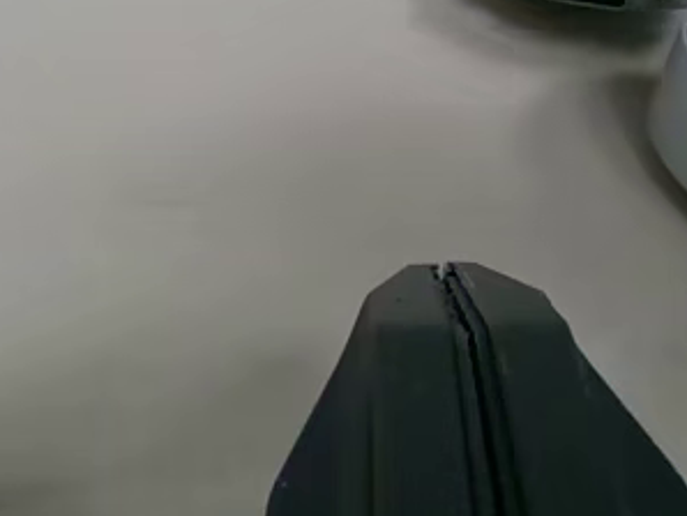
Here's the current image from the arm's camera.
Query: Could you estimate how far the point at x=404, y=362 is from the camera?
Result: 72 millimeters.
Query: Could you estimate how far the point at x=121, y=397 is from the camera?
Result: 125 millimeters.
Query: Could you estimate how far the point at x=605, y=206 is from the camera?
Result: 190 millimeters.
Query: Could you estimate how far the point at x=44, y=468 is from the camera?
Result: 116 millimeters.
